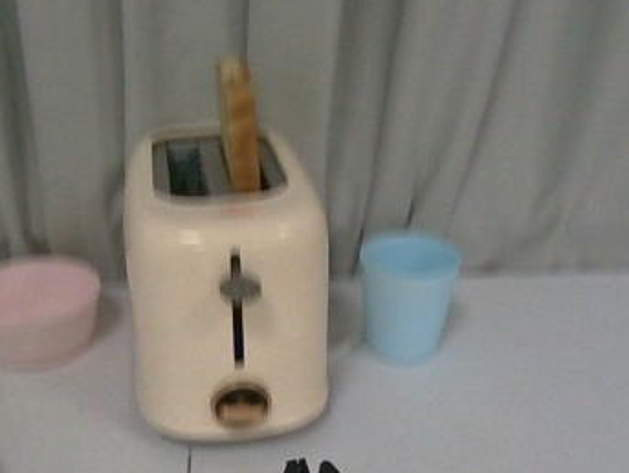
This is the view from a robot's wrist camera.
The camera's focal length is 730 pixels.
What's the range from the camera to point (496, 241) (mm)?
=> 692 millimeters
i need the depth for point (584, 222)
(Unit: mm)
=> 707 millimeters
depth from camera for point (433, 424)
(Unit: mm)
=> 521 millimeters
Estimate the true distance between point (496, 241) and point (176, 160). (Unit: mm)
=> 310 millimeters
